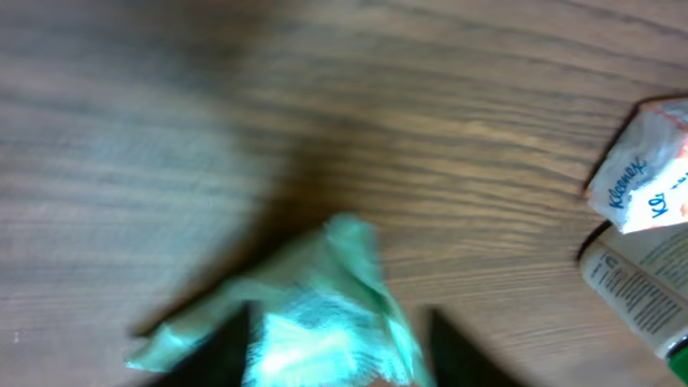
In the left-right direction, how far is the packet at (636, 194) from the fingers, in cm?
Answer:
12.5 cm to the right.
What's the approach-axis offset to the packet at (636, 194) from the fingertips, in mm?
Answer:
62 mm.
